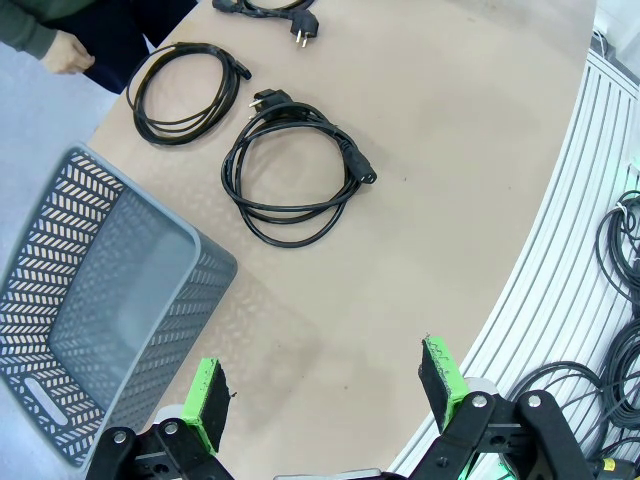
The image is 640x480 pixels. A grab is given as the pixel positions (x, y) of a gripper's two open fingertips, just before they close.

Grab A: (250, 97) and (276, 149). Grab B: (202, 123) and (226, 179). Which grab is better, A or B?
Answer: A

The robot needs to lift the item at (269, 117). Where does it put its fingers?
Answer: [[304, 144], [331, 118]]

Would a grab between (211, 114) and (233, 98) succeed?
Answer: No

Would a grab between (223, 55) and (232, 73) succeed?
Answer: No

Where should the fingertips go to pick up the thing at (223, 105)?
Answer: [[216, 72], [239, 56]]

